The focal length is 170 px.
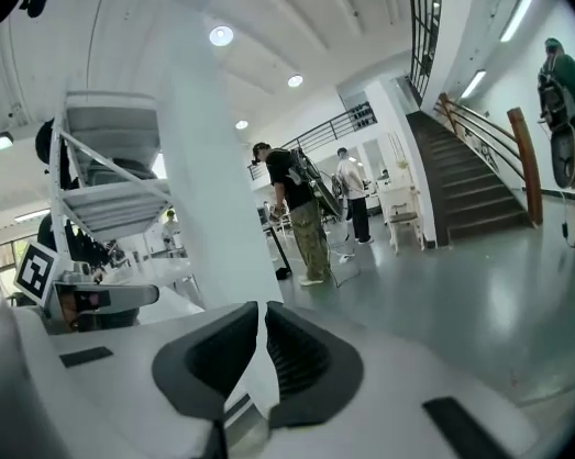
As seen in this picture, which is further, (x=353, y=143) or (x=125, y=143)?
(x=353, y=143)

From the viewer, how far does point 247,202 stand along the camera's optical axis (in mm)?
615

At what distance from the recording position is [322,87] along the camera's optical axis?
5.31 m

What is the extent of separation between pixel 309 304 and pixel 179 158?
144.4 cm

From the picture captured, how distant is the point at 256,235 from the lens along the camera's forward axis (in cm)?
63.4

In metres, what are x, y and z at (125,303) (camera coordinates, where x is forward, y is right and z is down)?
(0.125, -0.173, 0.088)

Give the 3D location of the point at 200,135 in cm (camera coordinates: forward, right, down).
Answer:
(46.9, -29.6, -32.6)

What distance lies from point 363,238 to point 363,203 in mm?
600

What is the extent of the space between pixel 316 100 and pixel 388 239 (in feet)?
20.24

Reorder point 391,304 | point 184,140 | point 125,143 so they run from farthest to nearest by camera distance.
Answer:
1. point 391,304
2. point 125,143
3. point 184,140

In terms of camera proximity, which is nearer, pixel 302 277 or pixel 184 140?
pixel 184 140

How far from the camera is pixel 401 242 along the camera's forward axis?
2.24m

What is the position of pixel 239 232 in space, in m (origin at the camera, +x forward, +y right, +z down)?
(0.573, -0.172, 0.011)

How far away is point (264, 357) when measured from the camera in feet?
1.87

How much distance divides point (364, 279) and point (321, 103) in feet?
22.31

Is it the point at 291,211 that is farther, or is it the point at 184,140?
the point at 291,211

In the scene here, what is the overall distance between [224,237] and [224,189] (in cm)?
17.0

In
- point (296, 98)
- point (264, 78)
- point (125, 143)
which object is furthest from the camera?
point (296, 98)

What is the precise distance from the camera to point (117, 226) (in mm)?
887

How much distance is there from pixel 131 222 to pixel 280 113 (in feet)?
24.23

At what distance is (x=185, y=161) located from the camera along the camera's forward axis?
1.419ft

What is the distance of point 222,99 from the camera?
0.55 meters

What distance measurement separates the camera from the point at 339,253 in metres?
2.60
